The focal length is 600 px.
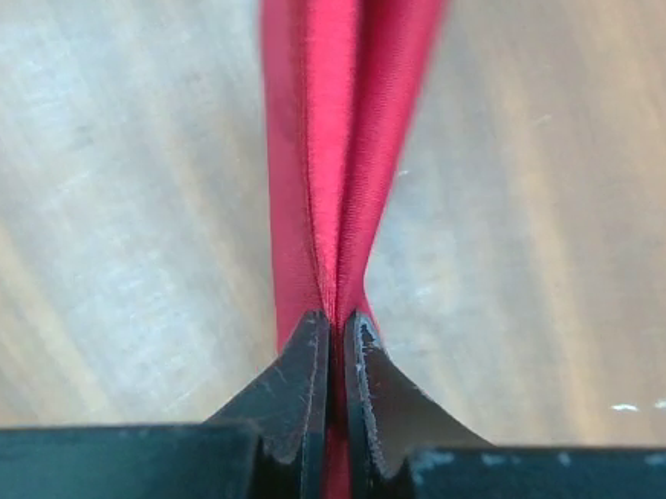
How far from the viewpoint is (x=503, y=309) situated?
23.8 cm

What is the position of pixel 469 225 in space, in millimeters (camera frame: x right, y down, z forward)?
(53, -9, 233)

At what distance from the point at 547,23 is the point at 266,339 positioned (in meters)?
0.16

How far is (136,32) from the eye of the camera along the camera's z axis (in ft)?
0.70

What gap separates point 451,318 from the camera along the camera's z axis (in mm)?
237

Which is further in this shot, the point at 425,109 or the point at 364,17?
the point at 425,109

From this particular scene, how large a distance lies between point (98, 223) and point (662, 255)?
0.22 metres

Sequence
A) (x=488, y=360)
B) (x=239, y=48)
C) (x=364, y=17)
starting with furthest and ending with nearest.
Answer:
1. (x=488, y=360)
2. (x=239, y=48)
3. (x=364, y=17)

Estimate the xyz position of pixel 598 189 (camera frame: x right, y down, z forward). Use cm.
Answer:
(10.5, -2.4, 23.6)

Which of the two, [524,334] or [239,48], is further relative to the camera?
[524,334]

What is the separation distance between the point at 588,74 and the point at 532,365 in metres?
0.12

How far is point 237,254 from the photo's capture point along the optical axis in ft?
0.74

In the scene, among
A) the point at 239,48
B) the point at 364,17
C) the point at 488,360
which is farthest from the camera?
the point at 488,360

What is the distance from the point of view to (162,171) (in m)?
0.22

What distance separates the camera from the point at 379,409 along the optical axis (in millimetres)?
85

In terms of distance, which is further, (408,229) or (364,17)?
(408,229)

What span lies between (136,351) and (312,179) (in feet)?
0.38

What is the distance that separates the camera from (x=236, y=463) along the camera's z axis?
1.44 inches

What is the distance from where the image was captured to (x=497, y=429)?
244 millimetres

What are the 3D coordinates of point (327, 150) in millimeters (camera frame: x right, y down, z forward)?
(-1, -25, 151)

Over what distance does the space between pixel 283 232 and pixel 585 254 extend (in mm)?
121

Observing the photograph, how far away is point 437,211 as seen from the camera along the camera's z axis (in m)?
0.23

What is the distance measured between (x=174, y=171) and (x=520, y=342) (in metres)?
0.15
